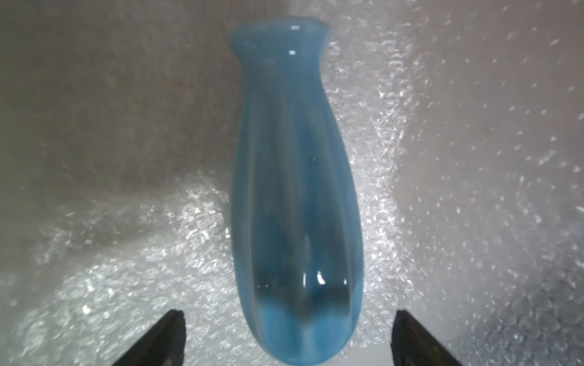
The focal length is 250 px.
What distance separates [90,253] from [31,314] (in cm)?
3.5

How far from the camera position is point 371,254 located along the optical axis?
7.06 inches

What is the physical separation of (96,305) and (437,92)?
0.697 feet

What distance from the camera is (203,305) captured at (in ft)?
0.459

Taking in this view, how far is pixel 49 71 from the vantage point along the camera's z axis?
8.4 centimetres

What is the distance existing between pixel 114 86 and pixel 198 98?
0.030 meters

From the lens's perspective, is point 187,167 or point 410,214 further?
point 410,214

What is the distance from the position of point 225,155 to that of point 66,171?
0.200ft

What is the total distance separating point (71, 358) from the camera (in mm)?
120

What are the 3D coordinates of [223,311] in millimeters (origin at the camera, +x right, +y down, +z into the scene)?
(-40, 71, 147)

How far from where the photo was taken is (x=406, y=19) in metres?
0.128

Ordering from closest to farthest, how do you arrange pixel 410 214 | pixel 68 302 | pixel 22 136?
pixel 22 136, pixel 68 302, pixel 410 214

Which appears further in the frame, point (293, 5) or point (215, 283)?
point (215, 283)

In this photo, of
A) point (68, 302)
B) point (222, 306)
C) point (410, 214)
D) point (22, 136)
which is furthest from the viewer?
point (410, 214)

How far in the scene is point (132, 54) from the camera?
0.298 ft

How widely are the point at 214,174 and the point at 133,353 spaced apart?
0.226 feet

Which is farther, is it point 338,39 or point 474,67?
point 474,67

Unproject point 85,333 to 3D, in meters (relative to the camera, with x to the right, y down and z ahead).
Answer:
(-0.100, 0.068, 0.119)

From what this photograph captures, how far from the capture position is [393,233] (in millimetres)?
180

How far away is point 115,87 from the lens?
92mm

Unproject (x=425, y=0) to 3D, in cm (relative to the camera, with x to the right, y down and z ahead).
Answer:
(6.9, -8.8, 12.9)

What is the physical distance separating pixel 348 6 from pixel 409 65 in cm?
4.8

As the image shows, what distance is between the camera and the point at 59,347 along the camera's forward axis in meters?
0.116
